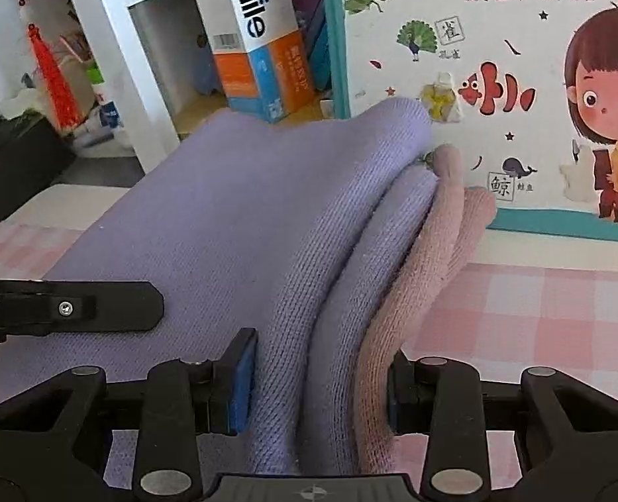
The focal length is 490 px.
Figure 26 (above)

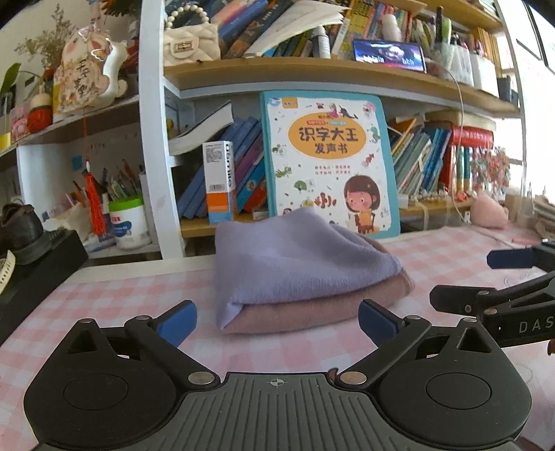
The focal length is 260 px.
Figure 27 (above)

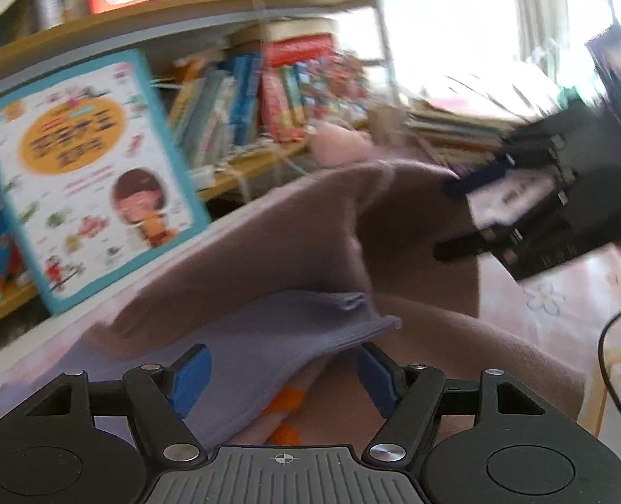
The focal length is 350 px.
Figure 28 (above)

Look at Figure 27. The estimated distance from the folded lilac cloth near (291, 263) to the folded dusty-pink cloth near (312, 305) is 4 centimeters.
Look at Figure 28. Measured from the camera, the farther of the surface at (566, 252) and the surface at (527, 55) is the surface at (527, 55).
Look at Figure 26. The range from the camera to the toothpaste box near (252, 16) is 30 centimeters.
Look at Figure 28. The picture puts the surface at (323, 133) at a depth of 56 centimeters.
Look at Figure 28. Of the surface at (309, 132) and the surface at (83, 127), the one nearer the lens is the surface at (83, 127).
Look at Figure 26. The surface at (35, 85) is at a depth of 61 centimeters.
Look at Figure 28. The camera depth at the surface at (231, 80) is 53 centimeters.
